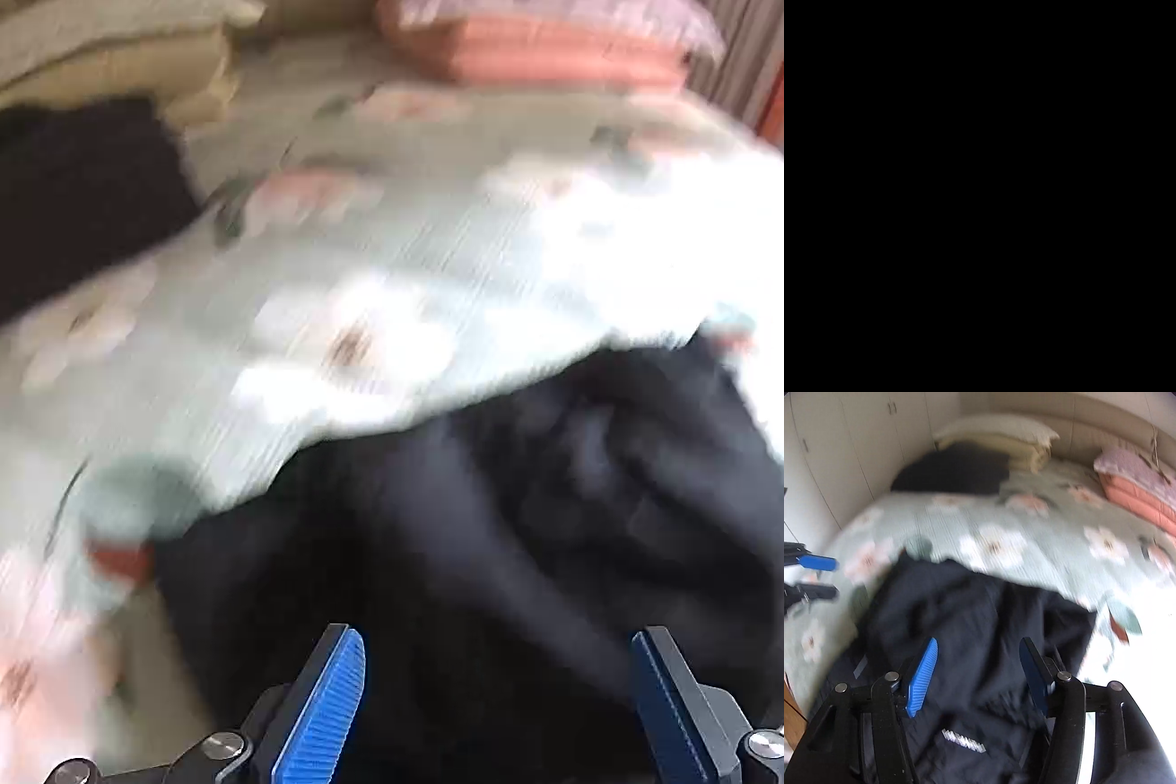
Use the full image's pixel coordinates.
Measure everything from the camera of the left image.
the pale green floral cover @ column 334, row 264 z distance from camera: 59 centimeters
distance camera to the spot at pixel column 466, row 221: 65 centimeters
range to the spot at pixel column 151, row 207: 62 centimeters
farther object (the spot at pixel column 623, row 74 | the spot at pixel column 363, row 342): The spot at pixel column 623, row 74
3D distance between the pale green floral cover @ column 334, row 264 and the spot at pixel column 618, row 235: 35 centimeters
